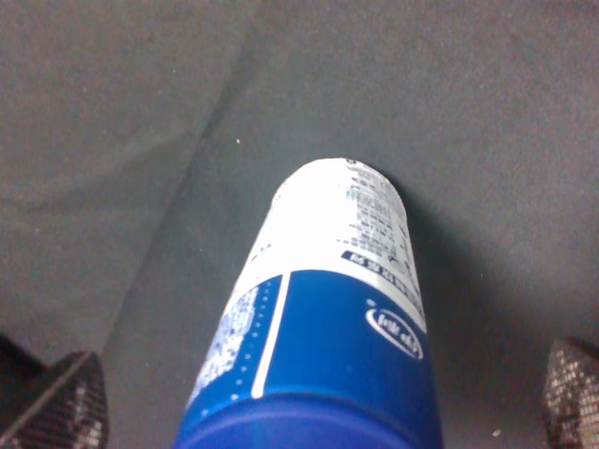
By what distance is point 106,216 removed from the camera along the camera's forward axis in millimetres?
232

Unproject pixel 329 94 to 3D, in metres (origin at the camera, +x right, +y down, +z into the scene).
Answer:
(0.010, -0.048, 0.209)

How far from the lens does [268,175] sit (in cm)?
22.2

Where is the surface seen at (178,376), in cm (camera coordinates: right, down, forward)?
(-5.5, 6.8, 25.7)

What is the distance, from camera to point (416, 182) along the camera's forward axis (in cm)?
21.8

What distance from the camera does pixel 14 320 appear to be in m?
0.252

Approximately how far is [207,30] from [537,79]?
118 mm

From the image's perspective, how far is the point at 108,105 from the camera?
21.6 centimetres

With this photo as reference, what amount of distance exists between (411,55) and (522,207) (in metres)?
0.071

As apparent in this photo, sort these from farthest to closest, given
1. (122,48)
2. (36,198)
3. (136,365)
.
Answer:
(136,365)
(36,198)
(122,48)

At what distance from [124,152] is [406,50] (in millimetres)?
112

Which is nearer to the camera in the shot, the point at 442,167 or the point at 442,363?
the point at 442,167

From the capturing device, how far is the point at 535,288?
229mm

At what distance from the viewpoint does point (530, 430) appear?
0.252 meters

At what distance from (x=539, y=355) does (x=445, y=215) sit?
7.4cm

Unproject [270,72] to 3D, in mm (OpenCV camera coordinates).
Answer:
(-11, -56, 208)

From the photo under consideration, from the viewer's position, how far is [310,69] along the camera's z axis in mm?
207

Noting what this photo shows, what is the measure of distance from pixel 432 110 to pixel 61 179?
5.74 inches

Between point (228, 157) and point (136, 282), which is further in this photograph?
point (136, 282)

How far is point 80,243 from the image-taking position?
23.7 cm

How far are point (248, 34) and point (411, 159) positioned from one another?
75mm

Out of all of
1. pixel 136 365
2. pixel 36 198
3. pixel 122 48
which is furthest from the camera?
pixel 136 365

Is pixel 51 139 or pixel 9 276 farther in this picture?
pixel 9 276
